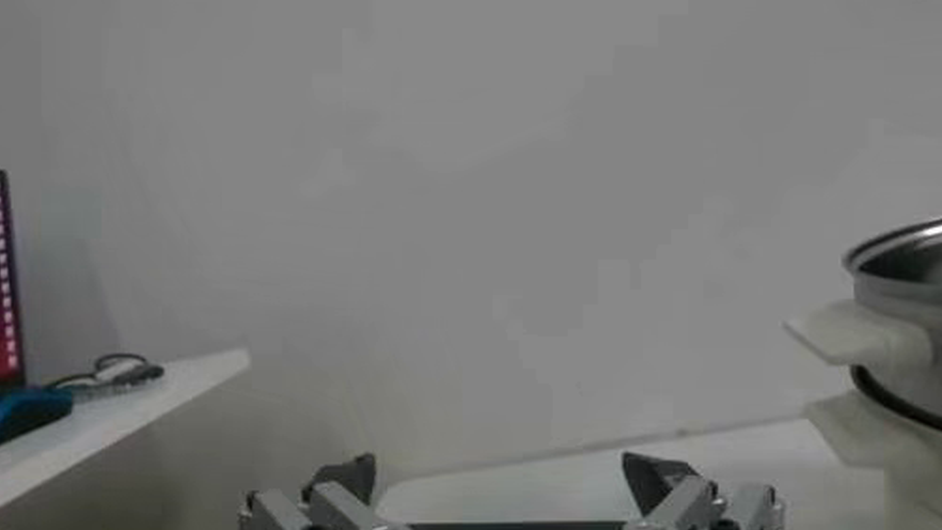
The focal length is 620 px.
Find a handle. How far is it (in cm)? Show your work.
Location: (852, 337)
Edge pixels: (786, 328), (930, 341)
Size in pixels = √((930 − 786)² + (341 − 328)²) = 145 px
Actual size ≈ 7.7 cm
Distance from the camera = focal length × actual size / size in pixels = 620 × 7.7 / 145 = 32.9 cm
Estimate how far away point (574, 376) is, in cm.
71.0
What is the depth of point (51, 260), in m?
0.801
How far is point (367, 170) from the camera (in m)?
0.704
